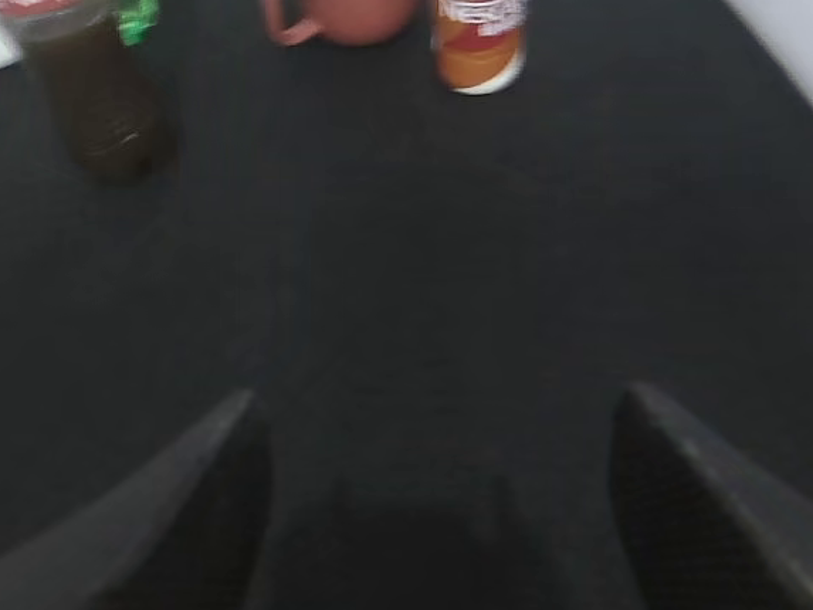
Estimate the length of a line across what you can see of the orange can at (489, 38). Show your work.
Actual size ~ 5.2 cm
Edge pixels: (432, 38), (524, 38)
Size in the image = 524 - 432 = 92 px
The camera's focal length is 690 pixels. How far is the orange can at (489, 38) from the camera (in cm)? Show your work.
Distance = focal length * actual size / size in the image = 690 * 5.2 / 92 = 39.0 cm
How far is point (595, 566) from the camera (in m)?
0.252
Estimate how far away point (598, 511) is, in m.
0.264
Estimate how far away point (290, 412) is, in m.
0.294
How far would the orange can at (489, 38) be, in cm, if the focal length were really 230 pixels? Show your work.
Distance = focal length * actual size / size in the image = 230 * 5.2 / 92 = 13.0 cm
